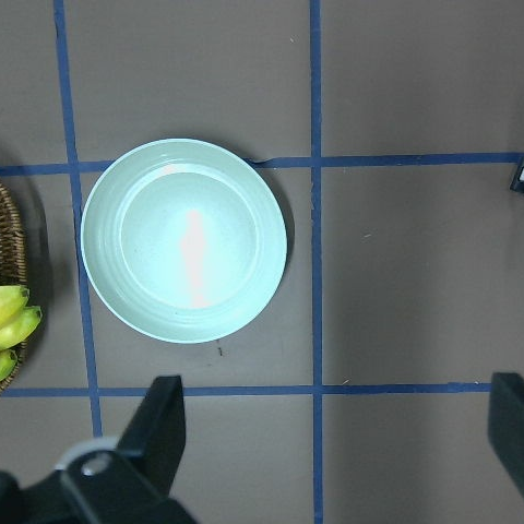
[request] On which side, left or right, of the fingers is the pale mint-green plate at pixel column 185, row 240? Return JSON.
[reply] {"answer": "left"}
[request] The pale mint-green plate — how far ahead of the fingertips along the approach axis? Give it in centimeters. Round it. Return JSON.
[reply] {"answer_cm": 35}
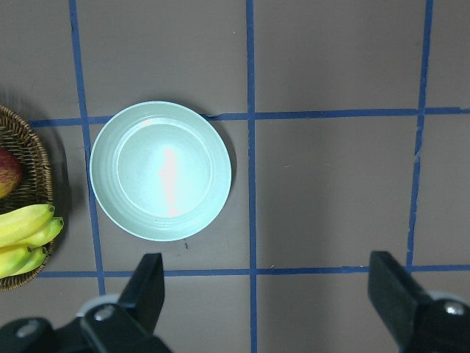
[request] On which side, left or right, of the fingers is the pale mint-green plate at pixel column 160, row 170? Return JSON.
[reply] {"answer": "left"}
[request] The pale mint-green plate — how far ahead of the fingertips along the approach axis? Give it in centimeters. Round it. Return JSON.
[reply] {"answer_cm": 34}
